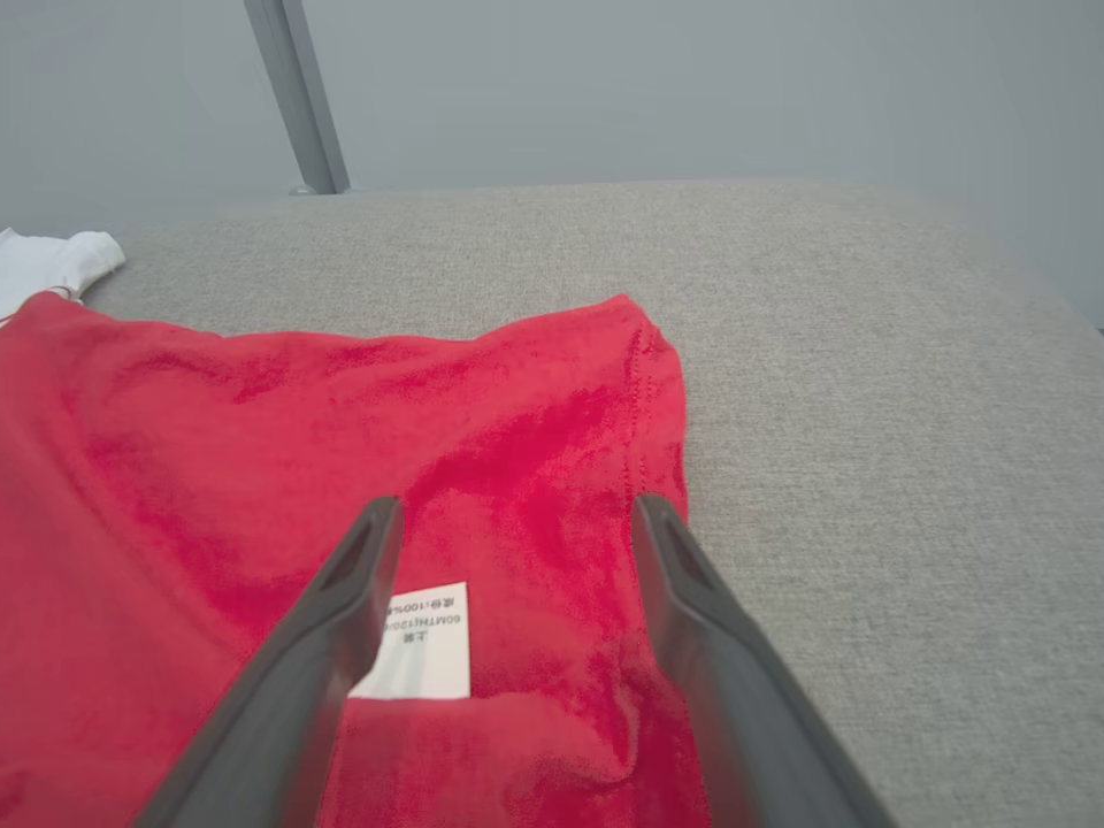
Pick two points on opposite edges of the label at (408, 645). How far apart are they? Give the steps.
Physical span ≈ 2.5 cm
Endpoints: (407, 593), (410, 698)
Apparent span = sqrt((410 - 407)^2 + (698 - 593)^2) = 105 px
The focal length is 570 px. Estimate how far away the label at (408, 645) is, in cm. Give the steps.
Depth = focal length * physical span / apparent span = 570 * 2.5 / 105 = 13.6 cm
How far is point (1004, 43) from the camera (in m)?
0.458
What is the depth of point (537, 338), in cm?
20.2
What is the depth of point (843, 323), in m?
0.229
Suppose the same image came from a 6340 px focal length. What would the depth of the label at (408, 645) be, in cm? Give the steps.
Depth = focal length * physical span / apparent span = 6340 * 2.5 / 105 = 151.0 cm
